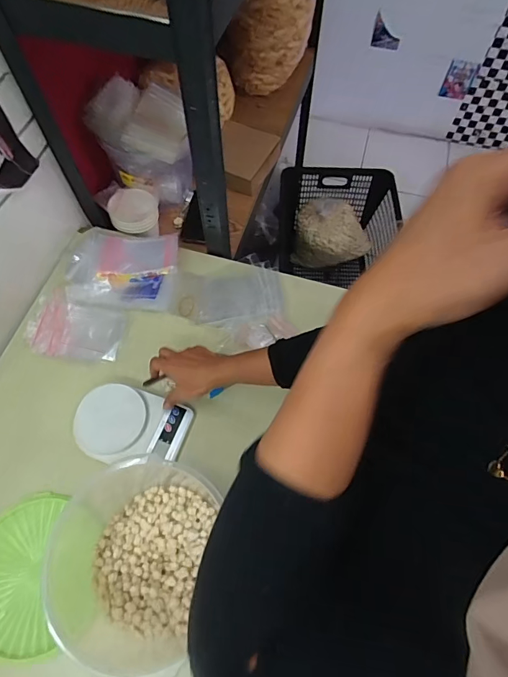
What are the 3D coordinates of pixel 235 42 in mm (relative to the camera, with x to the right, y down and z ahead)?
(-51, -796, 1102)

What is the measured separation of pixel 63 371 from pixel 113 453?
0.195 meters

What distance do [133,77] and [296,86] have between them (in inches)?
28.69

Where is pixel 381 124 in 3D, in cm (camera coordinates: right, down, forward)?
(65.8, -110.8, 212.3)

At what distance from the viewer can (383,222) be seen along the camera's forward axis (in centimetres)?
168.4

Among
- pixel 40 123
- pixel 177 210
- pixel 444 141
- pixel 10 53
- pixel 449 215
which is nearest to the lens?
pixel 449 215

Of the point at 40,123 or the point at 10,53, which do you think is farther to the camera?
the point at 40,123

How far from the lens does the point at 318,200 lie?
169.1 cm

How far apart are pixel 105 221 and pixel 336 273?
42.21 inches

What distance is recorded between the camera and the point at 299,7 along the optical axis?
1051 mm

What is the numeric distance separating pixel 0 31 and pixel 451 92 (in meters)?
1.988

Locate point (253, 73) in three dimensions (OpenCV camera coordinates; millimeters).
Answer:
(-1, -756, 1168)

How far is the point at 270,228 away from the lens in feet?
5.125

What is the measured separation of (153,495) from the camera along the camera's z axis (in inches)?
23.10

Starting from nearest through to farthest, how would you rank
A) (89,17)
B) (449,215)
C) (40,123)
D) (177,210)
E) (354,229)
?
(449,215), (89,17), (40,123), (177,210), (354,229)

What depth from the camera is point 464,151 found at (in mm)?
2102

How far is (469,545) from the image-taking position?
0.762 ft

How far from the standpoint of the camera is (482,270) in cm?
17.3

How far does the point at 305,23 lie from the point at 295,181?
0.571 m

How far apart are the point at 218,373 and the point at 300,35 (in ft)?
3.466

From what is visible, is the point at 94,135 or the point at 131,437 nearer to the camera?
the point at 131,437

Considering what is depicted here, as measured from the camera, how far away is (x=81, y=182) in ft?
2.644
